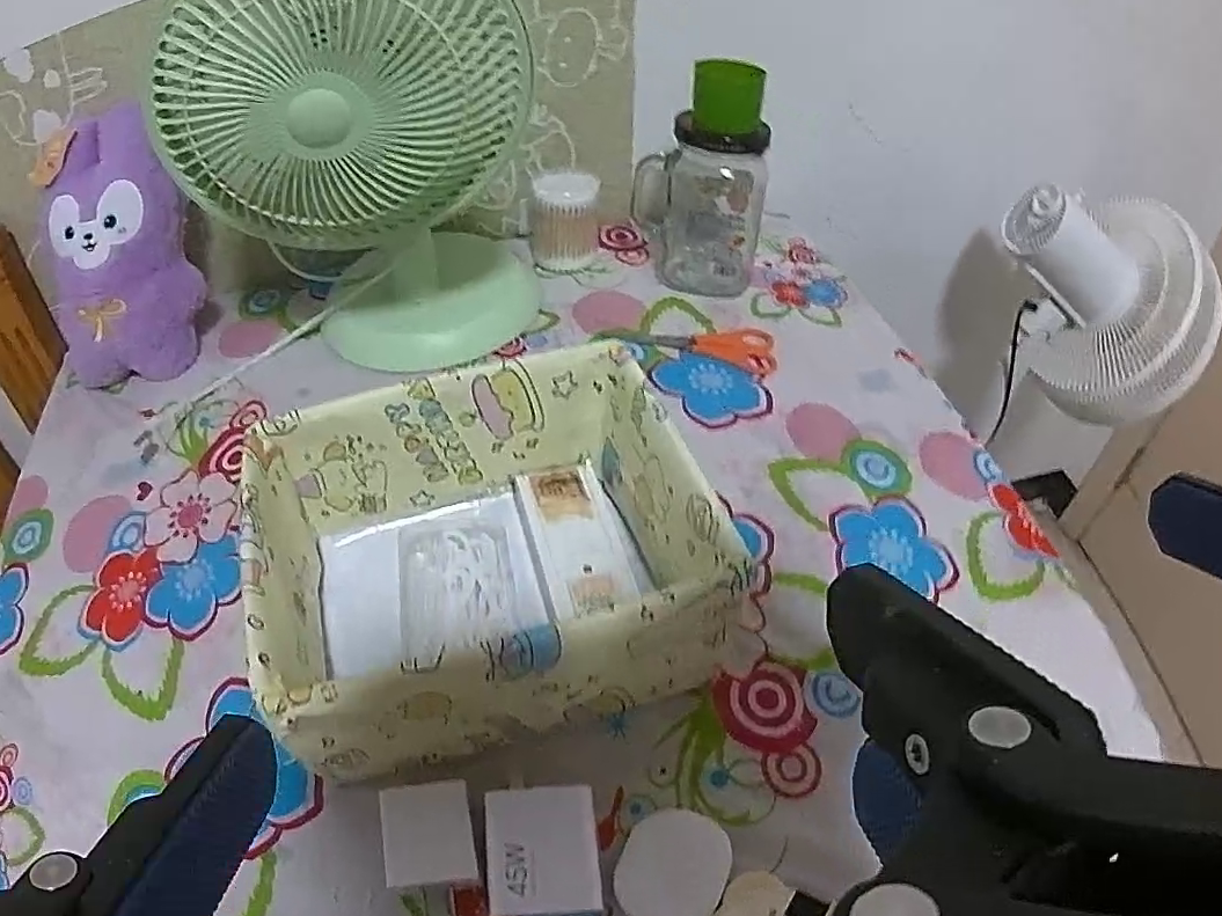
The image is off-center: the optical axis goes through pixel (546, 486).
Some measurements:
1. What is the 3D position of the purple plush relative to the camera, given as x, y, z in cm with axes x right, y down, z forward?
(-32.7, -20.4, 42.5)
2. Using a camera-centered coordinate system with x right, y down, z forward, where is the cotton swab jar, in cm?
(0.5, -23.8, 53.0)
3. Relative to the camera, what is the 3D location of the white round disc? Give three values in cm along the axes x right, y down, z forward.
(4.7, 14.6, 27.2)
